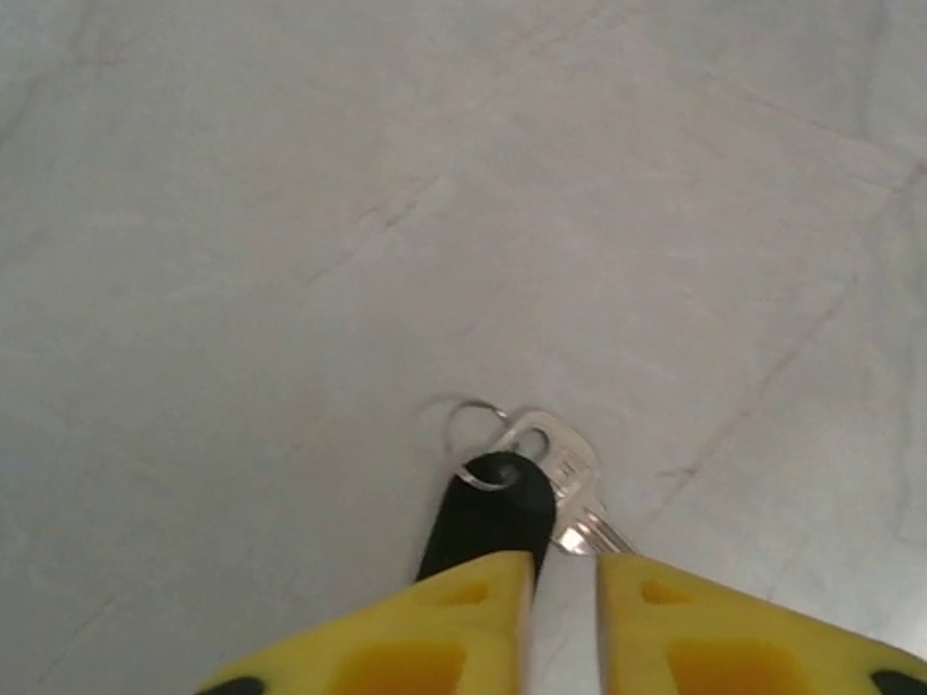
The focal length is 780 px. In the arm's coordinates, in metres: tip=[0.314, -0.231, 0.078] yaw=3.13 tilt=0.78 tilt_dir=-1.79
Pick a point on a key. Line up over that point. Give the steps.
Key: at (583, 531)
Where the gripper would land: (499, 577)
Gap right in the image ≈ 0.017 m
Gap up in the image ≈ 0.008 m
Image right, in the arm's axes = (cos(yaw), sin(yaw)) = (cos(3.13), sin(3.13)) = (-1.000, 0.012)
Image up, in the arm's axes = (-sin(yaw), cos(yaw)) = (-0.012, -1.000)
Move = gap right * image right + gap up * image up = 0.017 * (-1.000, 0.012) + 0.008 * (-0.012, -1.000) = (-0.017, -0.008) m
Goal = tip + move = (0.314, -0.231) + (-0.017, -0.008) = (0.297, -0.239) m
Distance to move = sqrt((-0.017)^2 + (-0.008)^2) = 0.019 m
Lined up to begin with (within 0.02 m)? 0.019 < 0.02, so yes
